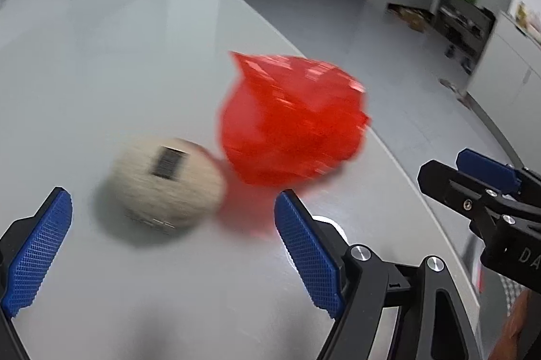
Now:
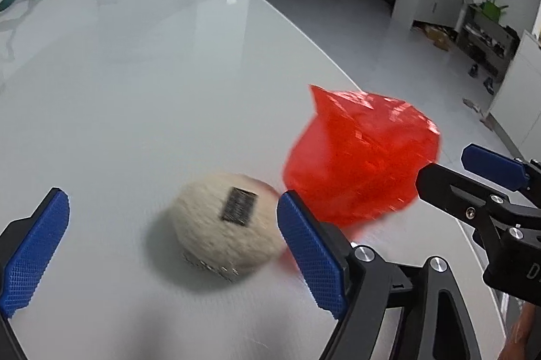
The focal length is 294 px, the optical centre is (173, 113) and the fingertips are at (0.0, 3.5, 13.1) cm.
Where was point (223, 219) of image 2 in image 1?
[152, 173]
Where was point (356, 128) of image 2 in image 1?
[278, 89]
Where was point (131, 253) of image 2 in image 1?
[81, 214]
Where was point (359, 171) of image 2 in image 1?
[285, 129]
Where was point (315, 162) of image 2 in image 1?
[243, 123]
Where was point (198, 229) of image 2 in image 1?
[130, 184]
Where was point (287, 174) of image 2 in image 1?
[219, 137]
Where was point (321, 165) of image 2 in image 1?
[249, 126]
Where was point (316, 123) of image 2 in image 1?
[242, 86]
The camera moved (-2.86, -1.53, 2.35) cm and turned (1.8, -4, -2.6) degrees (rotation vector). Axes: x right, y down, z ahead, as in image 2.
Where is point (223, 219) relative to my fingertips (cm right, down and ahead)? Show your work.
Match in image 1: (152, 173)
Lens distortion: too large to triangulate
Depth by eye ≈ 15.3 cm
Right of the camera ≈ 2.8 cm
Down from the camera ≈ 5.8 cm
From the fingertips = (right, down, depth) - fingertips = (2.8, 5.8, 15.3) - (0.0, 3.5, 13.1) = (2.8, 2.3, 2.2) cm
Between the fingers? no
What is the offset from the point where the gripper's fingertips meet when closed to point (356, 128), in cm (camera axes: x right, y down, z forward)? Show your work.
Match in image 1: (278, 89)
Lens distortion: too large to triangulate
Depth by eye ≈ 14.5 cm
Right of the camera ≈ 10.5 cm
Down from the camera ≈ 0.9 cm
From the fingertips = (right, down, depth) - fingertips = (10.5, 0.9, 14.5) - (0.0, 3.5, 13.1) = (10.5, -2.6, 1.4) cm
Between the fingers? no
